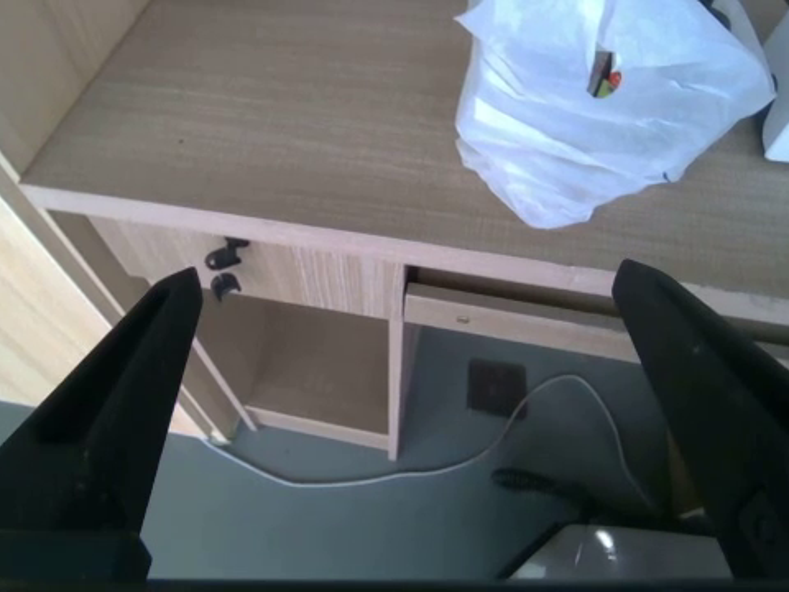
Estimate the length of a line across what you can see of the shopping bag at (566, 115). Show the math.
True size ~ 17.3 cm
Edge pixels: (457, 115), (752, 115)
Size in pixels = 752 - 457 = 295 px
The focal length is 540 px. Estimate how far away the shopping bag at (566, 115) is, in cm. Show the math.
Distance from the camera = focal length * true size / size in pixels = 540 * 17.3 / 295 = 31.7 cm
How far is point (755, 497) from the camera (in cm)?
8.0
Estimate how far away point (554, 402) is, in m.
0.950
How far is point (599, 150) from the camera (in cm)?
31.4
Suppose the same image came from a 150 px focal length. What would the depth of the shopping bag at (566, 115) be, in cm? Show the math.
Distance from the camera = focal length * true size / size in pixels = 150 * 17.3 / 295 = 8.8 cm
